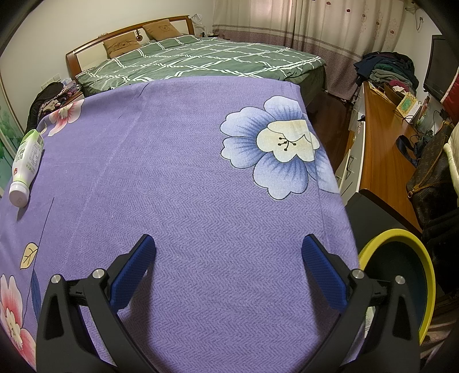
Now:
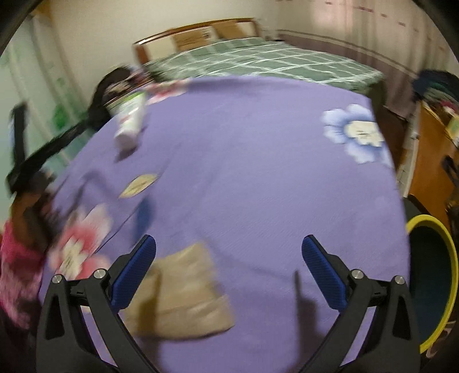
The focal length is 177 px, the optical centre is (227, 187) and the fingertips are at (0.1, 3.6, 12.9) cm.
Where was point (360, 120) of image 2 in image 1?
[283, 120]
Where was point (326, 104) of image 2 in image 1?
[234, 104]
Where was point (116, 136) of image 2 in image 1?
[9, 193]
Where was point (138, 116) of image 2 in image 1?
[25, 166]
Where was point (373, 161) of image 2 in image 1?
[300, 190]
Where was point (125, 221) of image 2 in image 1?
[27, 297]
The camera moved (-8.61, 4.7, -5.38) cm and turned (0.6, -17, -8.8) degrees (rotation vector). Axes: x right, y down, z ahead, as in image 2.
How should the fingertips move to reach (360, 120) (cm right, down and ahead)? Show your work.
In image 1: (283, 120)
Lens distortion: too large to triangulate
Depth by eye ~ 20.4 cm
Right of the camera ~ 20.8 cm
Down from the camera ~ -10.5 cm
From the fingertips = (right, down, depth) - fingertips = (20.8, -10.5, 20.4) - (0.1, 3.6, 12.9) = (20.7, -14.1, 7.5) cm
If I closed now, would that point be between the fingertips? no
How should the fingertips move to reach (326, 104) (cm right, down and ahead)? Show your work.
In image 1: (234, 104)
Lens distortion: too large to triangulate
Depth by eye ~ 24.0 cm
Right of the camera ~ 16.6 cm
Down from the camera ~ -14.0 cm
From the fingertips = (right, down, depth) - fingertips = (16.6, -14.0, 24.0) - (0.1, 3.6, 12.9) = (16.5, -17.6, 11.1) cm
If I closed now, would that point be between the fingertips? no
